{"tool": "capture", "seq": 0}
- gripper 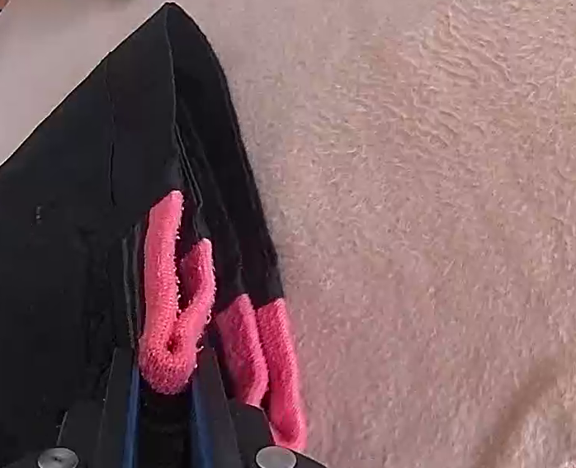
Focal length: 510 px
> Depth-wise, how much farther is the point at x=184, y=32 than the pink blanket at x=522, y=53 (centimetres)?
7.2
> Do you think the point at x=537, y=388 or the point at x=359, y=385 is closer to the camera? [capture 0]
point at x=537, y=388
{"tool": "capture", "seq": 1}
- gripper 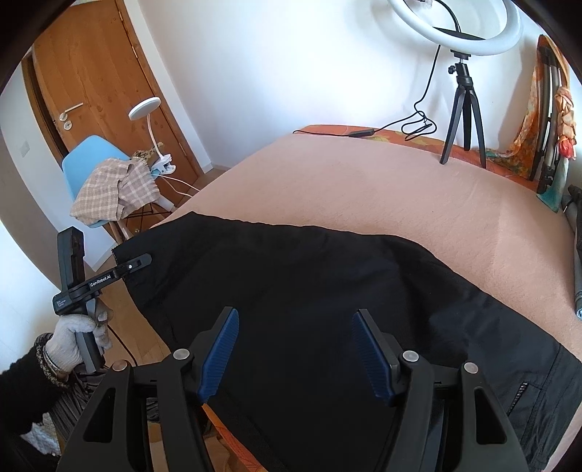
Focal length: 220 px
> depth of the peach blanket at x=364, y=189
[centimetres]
35.1
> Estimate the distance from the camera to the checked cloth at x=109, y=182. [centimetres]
58.2
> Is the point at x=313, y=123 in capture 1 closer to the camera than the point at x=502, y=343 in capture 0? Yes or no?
No
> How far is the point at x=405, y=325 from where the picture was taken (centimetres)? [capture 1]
17.9
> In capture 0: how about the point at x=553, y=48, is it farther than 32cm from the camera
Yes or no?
No
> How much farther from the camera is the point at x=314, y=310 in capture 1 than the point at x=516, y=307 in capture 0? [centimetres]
9.5
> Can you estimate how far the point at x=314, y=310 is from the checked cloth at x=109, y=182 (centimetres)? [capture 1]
81.9
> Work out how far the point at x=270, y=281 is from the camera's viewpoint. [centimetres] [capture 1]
26.9
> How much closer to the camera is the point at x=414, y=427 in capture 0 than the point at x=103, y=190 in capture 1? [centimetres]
43.9
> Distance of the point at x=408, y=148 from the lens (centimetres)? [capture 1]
40.2
